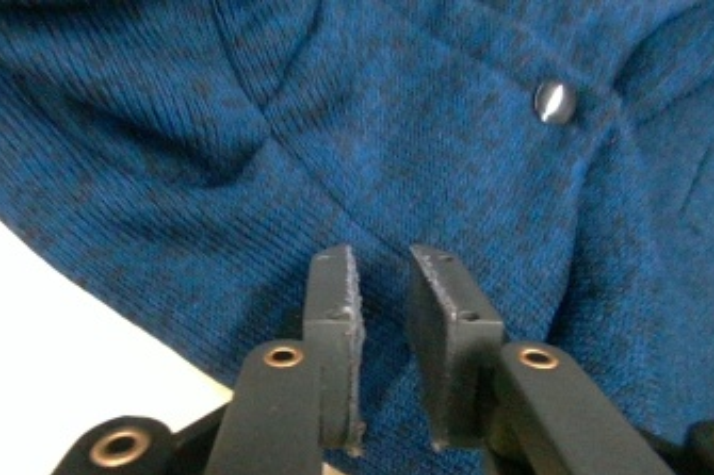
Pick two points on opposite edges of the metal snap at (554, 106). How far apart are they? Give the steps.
True size ≈ 1.4 cm
Edge pixels: (554, 82), (554, 122)
Apparent size = 122 − 82 = 40 px
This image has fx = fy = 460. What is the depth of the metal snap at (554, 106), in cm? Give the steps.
Distance from the camera = focal length × true size ÷ apparent size = 460 × 1.4 ÷ 40 = 16.1 cm
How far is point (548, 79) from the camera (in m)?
0.16
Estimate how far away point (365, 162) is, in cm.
13.3
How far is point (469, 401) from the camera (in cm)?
7.9
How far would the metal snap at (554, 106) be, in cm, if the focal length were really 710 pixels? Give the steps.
Distance from the camera = focal length × true size ÷ apparent size = 710 × 1.4 ÷ 40 = 24.8 cm
